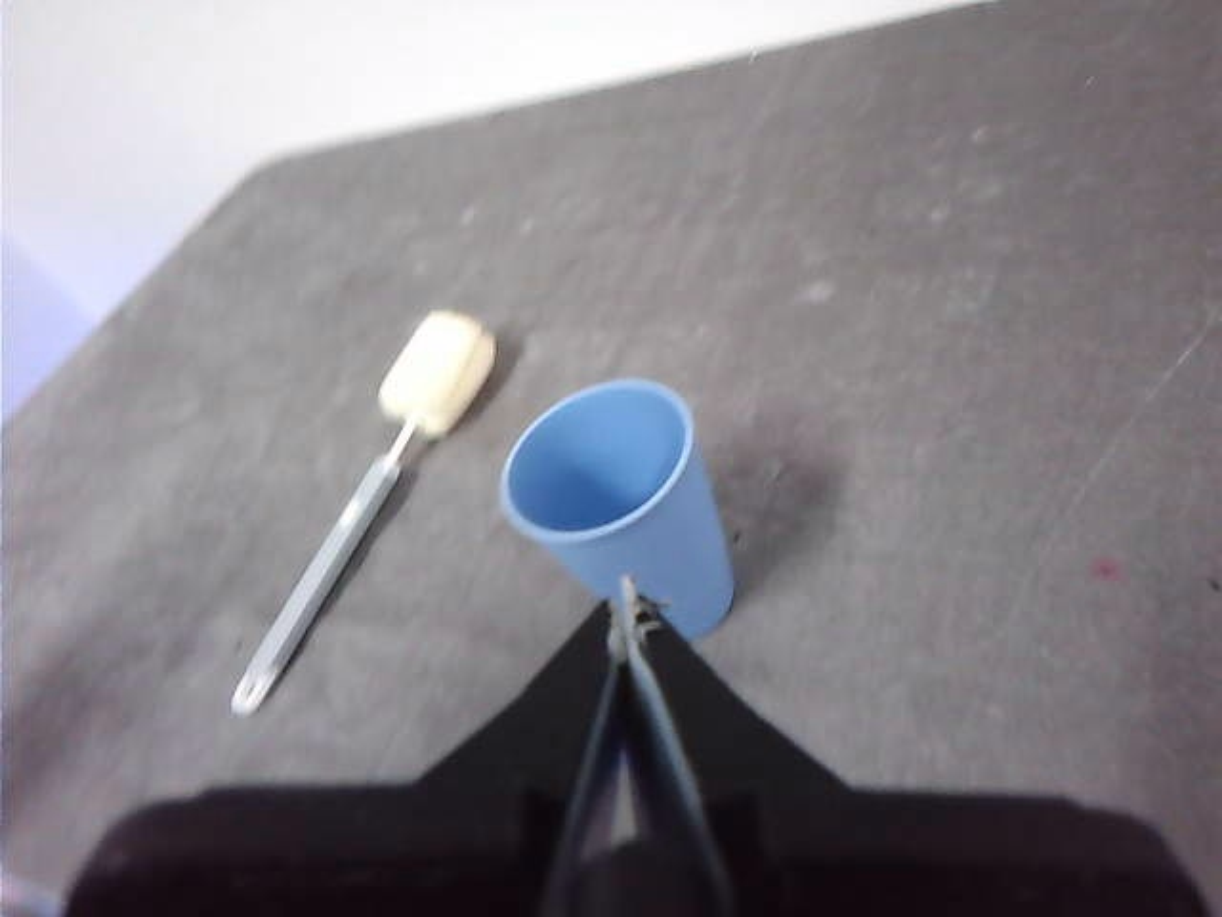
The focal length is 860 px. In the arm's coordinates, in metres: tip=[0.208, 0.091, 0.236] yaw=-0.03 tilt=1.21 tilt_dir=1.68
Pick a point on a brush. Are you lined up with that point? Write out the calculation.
Brush: pixel (365, 505)
Where the gripper would land if lowered vertically: below the picture
Error right in the picture ≈ -0.236 m
Error up in the picture ≈ 0.279 m
Picture right, in the arm's axes = (cos(yaw), sin(yaw)) = (cos(-0.03), sin(-0.03)) = (1.000, -0.030)
Picture up, in the arm's axes = (-sin(yaw), cos(yaw)) = (0.030, 1.000)
Move = error right * picture right + error up * picture up = -0.236 * (1.000, -0.030) + 0.279 * (0.030, 1.000) = (-0.228, 0.286) m
New position = tip + move = (0.208, 0.091) + (-0.228, 0.286) = (-0.020, 0.377) m
Length of the move = sqrt((-0.228)^2 + 0.286^2) = 0.366 m
Lined up (within 0.02 m)? 0.366 >= 0.02, so no
